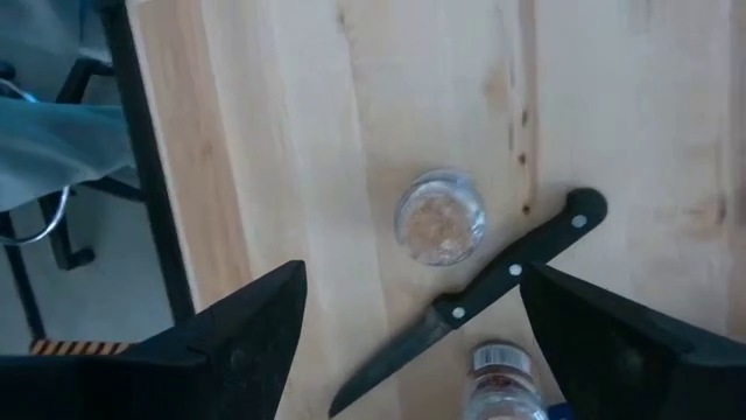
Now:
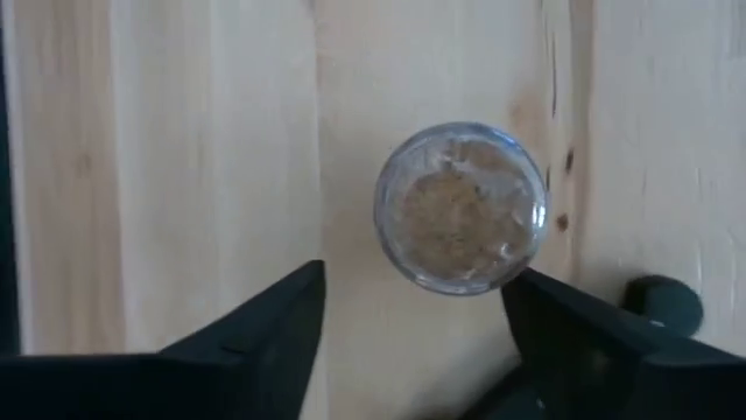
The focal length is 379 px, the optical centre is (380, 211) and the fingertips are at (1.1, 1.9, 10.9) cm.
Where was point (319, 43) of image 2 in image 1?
[354, 54]
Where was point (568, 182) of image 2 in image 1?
[525, 132]
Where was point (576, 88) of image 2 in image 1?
[526, 66]
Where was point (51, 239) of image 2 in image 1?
[192, 195]
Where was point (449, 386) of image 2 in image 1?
[458, 272]
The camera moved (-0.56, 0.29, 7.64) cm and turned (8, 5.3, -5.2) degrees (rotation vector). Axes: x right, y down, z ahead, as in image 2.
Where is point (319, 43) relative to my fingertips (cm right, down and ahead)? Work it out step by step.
Match in image 1: (354, 54)
Lens distortion: small
With the camera's turn undone = (354, 54) rotated by (-8, -5.3, 5.2) degrees = (332, 109)
Shift in y = 109 - 43 = 66 px
Pixels from centre = 109 - 211 = -102 px
Depth = (focal length · move down - pixels from centre · move ahead) / shift = (379 · 0.29 - (-102) · 7.64) / 66 = (109.91 - (-779.28)) / 66 = 889.19 / 66 = 13.5 cm
Right of the camera = (x - centre x) · depth / focal length = (319 - 380) · 13.5 / 379 = -2.2 cm
Down from the camera = (y - centre y) · depth / focal length = (43 - 211) · 13.5 / 379 = -6.0 cm
Offset = (right, down, depth) - fingertips = (-2.2, -6.0, 13.5) - (1.1, 1.9, 10.9) = (-3.3, -7.9, 2.6) cm
Between the fingers? no
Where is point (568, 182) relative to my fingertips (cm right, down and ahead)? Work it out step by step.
Match in image 1: (525, 132)
Lens distortion: small
With the camera's turn undone = (525, 132) rotated by (-8, -5.3, 5.2) degrees = (488, 199)
Shift in x = 488 - 568 = -80 px
Pixels from centre = 488 - 380 = 108 px
Depth = (focal length · move right - pixels from centre · move ahead) / shift = (379 · (-0.56) - 108 · 7.64) / (-80) = (-212.24 - 825.12) / (-80) = -1037.36 / (-80) = 13.0 cm
Right of the camera = (x - centre x) · depth / focal length = (568 - 380) · 13.0 / 379 = 6.4 cm
Down from the camera = (y - centre y) · depth / focal length = (182 - 211) · 13.0 / 379 = -1.0 cm
Offset = (right, down, depth) - fingertips = (6.4, -1.0, 13.0) - (1.1, 1.9, 10.9) = (5.3, -2.9, 2.1) cm
Between the fingers? no
